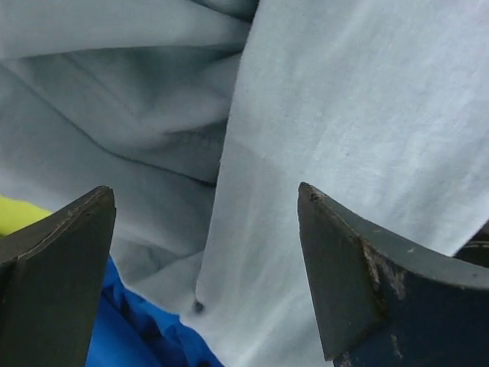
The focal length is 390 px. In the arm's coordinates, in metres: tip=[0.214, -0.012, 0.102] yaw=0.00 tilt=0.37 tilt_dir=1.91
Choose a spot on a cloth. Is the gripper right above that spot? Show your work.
Cloth: at (142, 344)
Spot straight below the gripper: (217, 137)
Gap right in the picture ≈ -0.056 m
Gap up in the picture ≈ -0.187 m
Picture right, in the arm's axes = (cos(yaw), sin(yaw)) = (cos(0.00), sin(0.00)) = (1.000, 0.000)
Picture up, in the arm's axes = (-sin(yaw), cos(yaw)) = (0.000, 1.000)
Move = gap right × picture right + gap up × picture up = -0.056 × (1.000, 0.000) + (-0.187) × (0.000, 1.000) = (-0.056, -0.187) m
Target = tip + move = (0.214, -0.012) + (-0.056, -0.187) = (0.158, -0.199) m
Length of the move = √((-0.056)² + (-0.187)²) = 0.195 m
Lined up (within 0.02 m)? 0.195 ≥ 0.02, so no
